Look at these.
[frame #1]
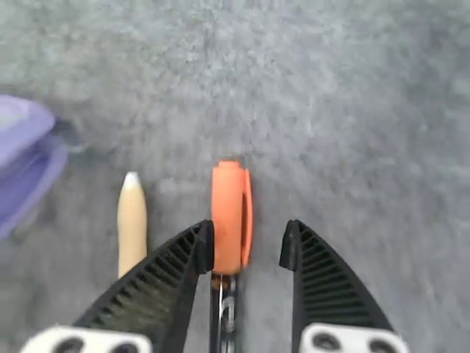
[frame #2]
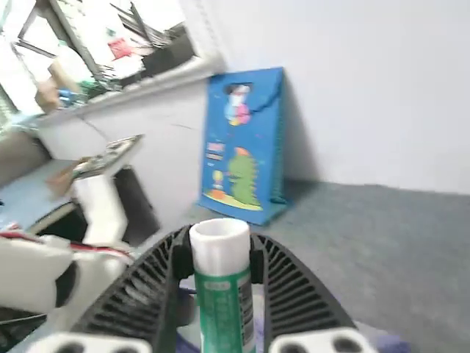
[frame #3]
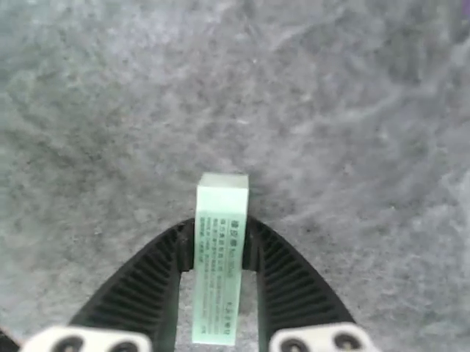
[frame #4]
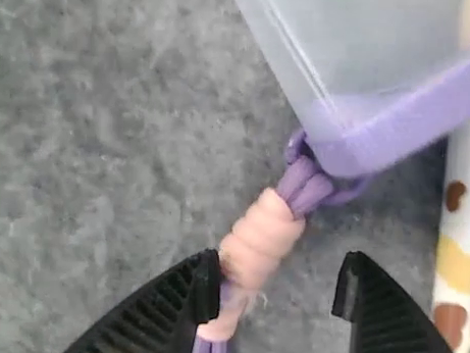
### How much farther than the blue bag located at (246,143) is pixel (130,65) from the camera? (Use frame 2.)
35.5 cm behind.

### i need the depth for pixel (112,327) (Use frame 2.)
Roughly 7.9 cm from the viewpoint.

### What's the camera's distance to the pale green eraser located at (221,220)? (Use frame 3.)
Approximately 10.8 cm.

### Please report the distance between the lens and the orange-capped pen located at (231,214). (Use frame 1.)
Approximately 12.7 cm.

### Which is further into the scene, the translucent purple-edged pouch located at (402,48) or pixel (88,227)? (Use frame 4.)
It's pixel (88,227).

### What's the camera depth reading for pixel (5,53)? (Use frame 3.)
The camera is 9.9 cm from pixel (5,53).

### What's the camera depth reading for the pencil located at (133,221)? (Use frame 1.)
Roughly 12.9 cm from the viewpoint.

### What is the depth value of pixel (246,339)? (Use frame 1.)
Somewhere near 13.7 cm.

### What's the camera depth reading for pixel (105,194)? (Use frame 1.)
The depth is 13.7 cm.

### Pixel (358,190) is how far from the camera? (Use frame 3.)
Somewhere near 11.4 cm.

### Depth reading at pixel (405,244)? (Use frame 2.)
About 41.8 cm.

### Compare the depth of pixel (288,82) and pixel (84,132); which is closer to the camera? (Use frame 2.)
It looks like pixel (288,82) is nearer.

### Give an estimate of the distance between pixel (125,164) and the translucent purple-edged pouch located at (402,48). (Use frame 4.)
roughly 8.0 cm

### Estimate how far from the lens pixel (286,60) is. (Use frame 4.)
That's 12.0 cm.

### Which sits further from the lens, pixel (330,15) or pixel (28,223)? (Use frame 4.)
Probably pixel (28,223).

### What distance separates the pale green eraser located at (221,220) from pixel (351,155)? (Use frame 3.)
Roughly 4.8 cm in a straight line.

